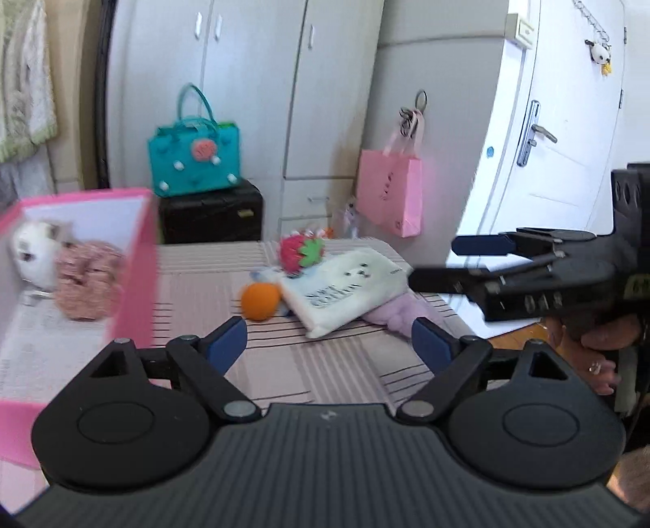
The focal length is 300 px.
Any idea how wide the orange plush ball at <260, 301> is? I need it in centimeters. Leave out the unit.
4.2
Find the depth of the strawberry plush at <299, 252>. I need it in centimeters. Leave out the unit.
37.1
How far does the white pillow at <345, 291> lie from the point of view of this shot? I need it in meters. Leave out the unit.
0.315
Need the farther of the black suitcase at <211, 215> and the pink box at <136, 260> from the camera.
black suitcase
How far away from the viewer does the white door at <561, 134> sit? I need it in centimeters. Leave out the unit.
77.2
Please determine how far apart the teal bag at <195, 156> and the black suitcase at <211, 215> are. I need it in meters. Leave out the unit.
0.196
